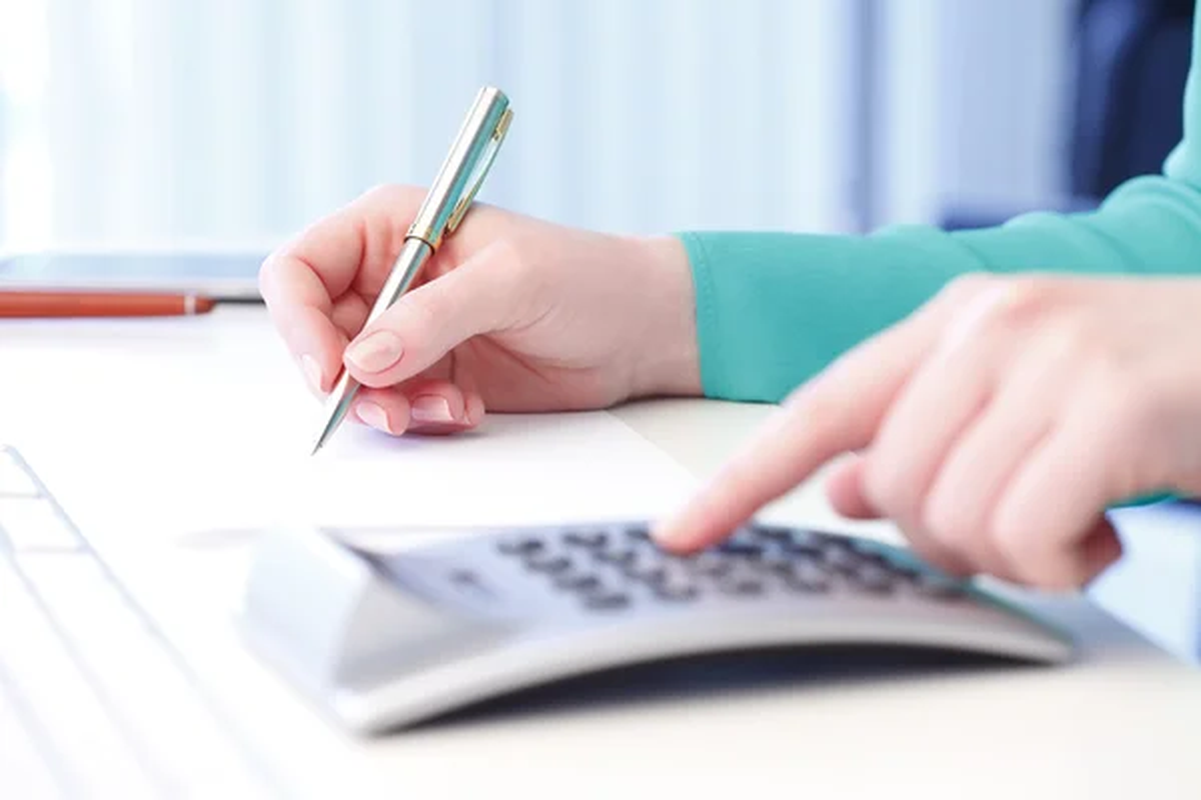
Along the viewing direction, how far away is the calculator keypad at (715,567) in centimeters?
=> 50.7cm.
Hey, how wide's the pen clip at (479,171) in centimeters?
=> 0.4cm.
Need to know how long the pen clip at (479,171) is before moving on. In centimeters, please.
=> 4.5cm.
